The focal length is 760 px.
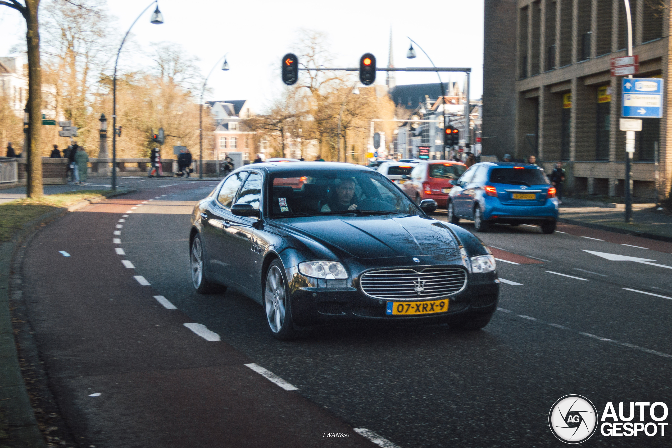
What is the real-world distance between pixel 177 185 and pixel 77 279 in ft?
114

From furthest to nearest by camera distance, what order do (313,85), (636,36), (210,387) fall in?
(313,85), (636,36), (210,387)

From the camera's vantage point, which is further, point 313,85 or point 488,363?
point 313,85

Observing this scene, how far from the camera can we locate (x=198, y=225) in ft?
28.6

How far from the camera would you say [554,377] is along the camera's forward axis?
5.17m

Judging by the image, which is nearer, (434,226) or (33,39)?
(434,226)

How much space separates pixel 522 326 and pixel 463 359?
1470 millimetres

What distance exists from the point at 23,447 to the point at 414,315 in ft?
10.2

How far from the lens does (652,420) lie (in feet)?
14.0

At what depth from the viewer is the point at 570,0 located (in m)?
35.0

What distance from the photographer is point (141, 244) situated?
14.1m

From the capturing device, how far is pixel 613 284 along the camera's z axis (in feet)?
32.2

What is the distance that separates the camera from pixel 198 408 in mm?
4488

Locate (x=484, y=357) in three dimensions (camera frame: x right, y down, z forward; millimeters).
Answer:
(1125, 1008, 5727)

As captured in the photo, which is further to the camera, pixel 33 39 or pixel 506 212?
pixel 33 39

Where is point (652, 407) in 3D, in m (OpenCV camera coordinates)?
(1.88, 1.09, 4.50)

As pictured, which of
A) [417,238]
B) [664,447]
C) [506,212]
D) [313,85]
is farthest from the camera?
[313,85]

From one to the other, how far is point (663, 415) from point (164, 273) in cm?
744

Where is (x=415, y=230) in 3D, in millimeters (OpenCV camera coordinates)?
(679, 52, 6453)

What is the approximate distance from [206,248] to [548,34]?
1293 inches

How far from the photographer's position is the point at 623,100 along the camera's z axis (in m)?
18.5

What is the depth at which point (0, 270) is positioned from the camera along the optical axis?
984cm

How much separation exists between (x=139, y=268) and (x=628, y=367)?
7451 millimetres
